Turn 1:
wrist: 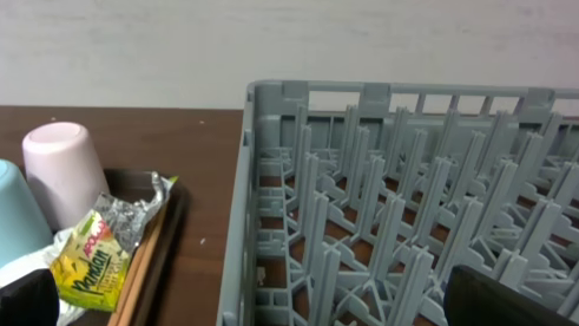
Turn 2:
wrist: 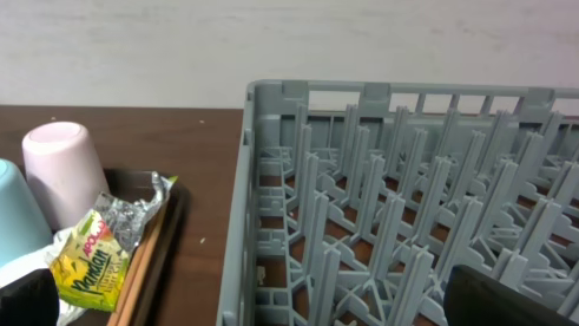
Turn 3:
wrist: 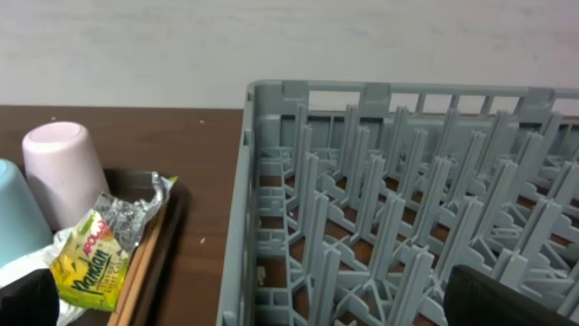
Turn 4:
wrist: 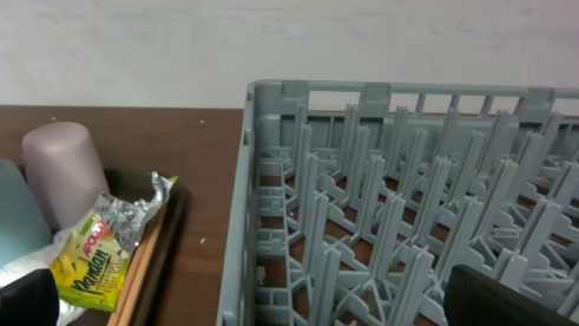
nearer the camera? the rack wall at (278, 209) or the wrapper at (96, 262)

The wrapper

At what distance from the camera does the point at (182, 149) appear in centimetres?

Approx. 48.7 cm

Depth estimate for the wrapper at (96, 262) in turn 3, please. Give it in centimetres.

Approx. 28.8 cm

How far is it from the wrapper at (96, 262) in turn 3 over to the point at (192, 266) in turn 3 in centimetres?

Approx. 7.7 cm

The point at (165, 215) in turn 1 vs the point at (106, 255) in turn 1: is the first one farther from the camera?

Yes

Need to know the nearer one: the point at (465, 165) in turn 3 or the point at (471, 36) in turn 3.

The point at (465, 165) in turn 3

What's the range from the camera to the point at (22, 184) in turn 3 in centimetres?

Approx. 28.4 cm

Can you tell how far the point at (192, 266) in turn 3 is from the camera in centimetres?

Approx. 32.0 cm

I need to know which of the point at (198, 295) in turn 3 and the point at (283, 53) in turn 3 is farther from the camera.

The point at (283, 53) in turn 3

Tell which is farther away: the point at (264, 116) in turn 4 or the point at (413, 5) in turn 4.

The point at (413, 5) in turn 4

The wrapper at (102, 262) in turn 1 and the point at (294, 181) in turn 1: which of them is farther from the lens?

The point at (294, 181) in turn 1

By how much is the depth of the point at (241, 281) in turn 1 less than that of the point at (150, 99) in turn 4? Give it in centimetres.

39.9 cm

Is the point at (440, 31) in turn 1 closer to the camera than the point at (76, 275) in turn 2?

No

